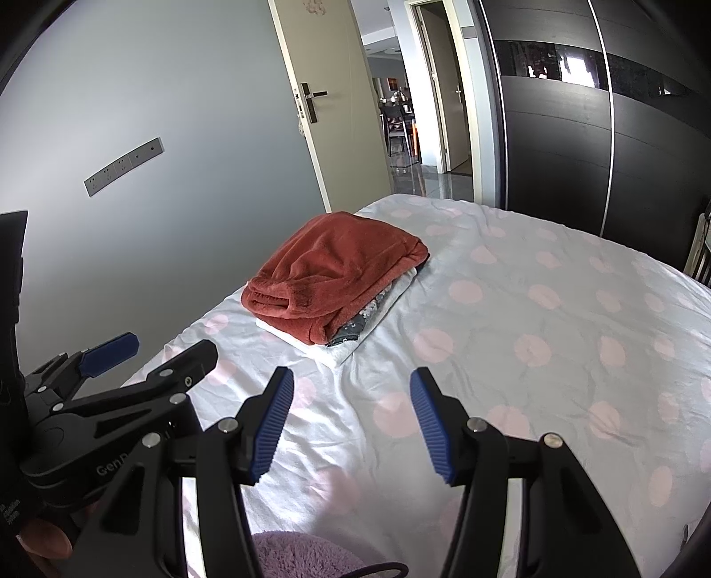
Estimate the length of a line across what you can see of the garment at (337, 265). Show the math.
Physical span ≈ 30.6 cm
Endpoints: (268, 324), (387, 223)
Apparent span = √((387 − 268)² + (324 − 223)²) = 156 px
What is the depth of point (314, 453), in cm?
34.4
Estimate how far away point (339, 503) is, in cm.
28.0
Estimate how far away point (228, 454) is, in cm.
7.0
